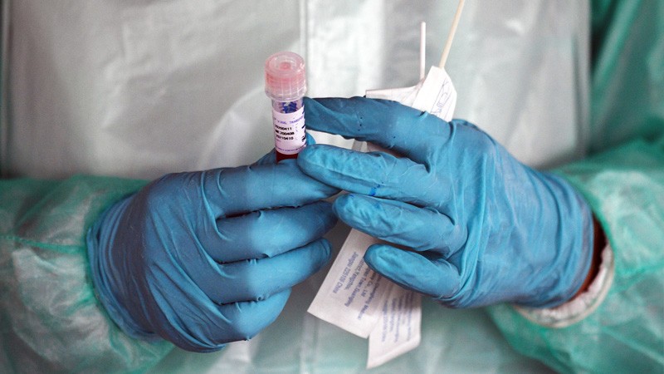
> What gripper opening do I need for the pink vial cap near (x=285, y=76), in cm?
The true width of the pink vial cap near (x=285, y=76) is 1.8 cm.
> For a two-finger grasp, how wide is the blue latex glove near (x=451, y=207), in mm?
The estimated width of the blue latex glove near (x=451, y=207) is 88 mm.
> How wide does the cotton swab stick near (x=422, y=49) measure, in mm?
To grasp the cotton swab stick near (x=422, y=49), the gripper must open about 3 mm.
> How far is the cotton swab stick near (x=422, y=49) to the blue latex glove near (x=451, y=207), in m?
A string stretched from the cotton swab stick near (x=422, y=49) to the blue latex glove near (x=451, y=207) would measure 0.081 m.
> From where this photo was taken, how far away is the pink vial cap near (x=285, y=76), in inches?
In camera coordinates, the pink vial cap near (x=285, y=76) has a depth of 16.2 in.
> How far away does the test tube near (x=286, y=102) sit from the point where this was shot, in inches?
The test tube near (x=286, y=102) has a depth from the camera of 16.7 in.
